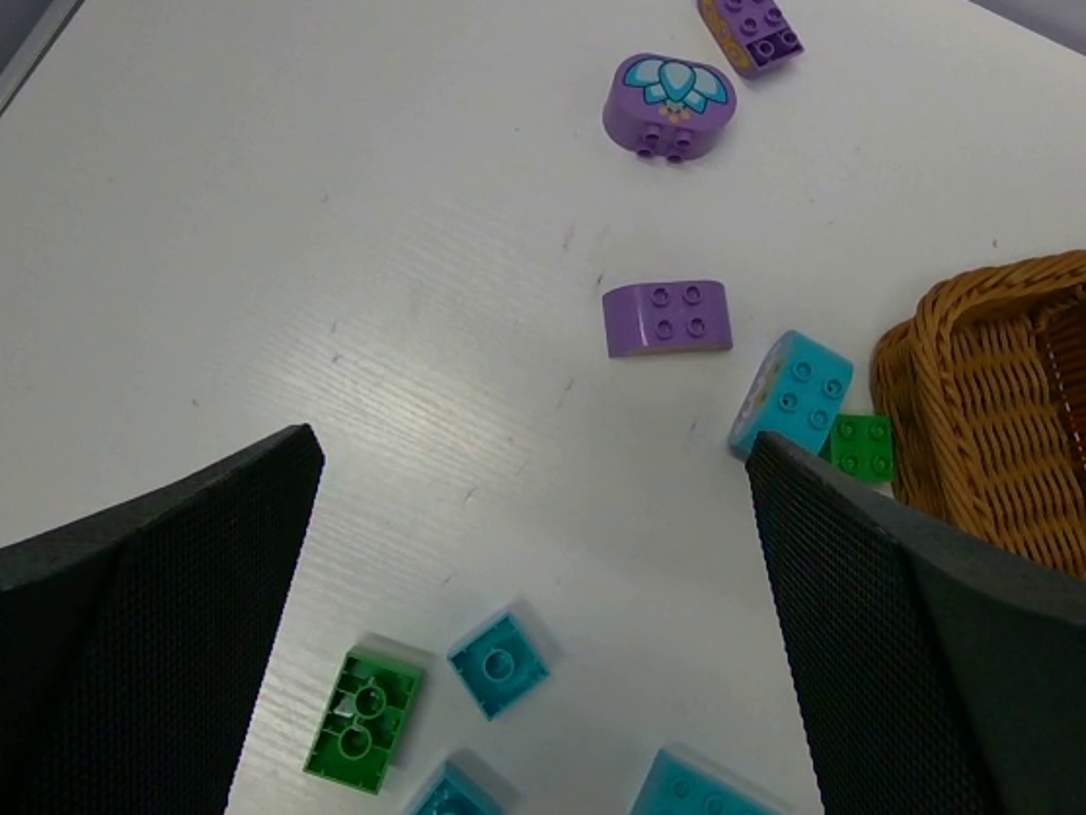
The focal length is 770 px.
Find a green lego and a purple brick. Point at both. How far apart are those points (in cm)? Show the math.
Green lego: at (375, 689), depth ≈ 31.5 cm
Purple brick: at (652, 316), depth ≈ 36.0 cm
Gap in the image plane ≈ 19.7 cm
Depth gap = 36.0 - 31.5 = 4.5 cm
Distance = √(gap in the image plane² + depth gap²) = √(19.7² + 4.5²) = 20.2 cm
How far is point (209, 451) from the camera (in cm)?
34.0
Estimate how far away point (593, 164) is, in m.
0.395
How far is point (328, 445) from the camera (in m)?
0.347
